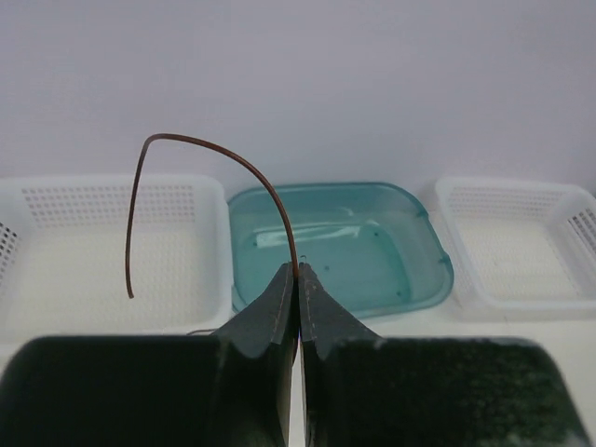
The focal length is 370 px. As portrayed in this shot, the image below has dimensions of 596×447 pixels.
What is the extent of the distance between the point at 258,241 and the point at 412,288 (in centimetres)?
28.3

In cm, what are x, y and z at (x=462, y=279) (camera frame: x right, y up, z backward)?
(26.3, -8.2, -59.0)

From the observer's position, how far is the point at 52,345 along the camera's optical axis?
0.112 ft

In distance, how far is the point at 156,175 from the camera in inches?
22.79

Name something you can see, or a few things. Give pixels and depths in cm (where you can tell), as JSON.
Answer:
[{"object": "tub", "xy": [400, 278], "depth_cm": 65.8}, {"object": "single thin brown cable", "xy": [191, 141]}]

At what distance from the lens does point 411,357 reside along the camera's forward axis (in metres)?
0.033

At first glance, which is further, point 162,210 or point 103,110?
point 162,210

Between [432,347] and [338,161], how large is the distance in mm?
599

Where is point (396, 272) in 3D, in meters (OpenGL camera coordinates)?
(0.175, -0.078, -0.667)

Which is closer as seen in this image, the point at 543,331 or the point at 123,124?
the point at 123,124

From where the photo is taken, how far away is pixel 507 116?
0.586m

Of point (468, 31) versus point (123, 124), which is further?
point (123, 124)

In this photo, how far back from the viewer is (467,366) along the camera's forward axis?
0.032m

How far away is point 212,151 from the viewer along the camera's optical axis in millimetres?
560

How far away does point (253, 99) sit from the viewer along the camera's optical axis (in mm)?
494

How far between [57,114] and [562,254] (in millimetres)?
926

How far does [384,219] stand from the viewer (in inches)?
28.00

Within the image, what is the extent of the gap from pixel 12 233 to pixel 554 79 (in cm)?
85.2
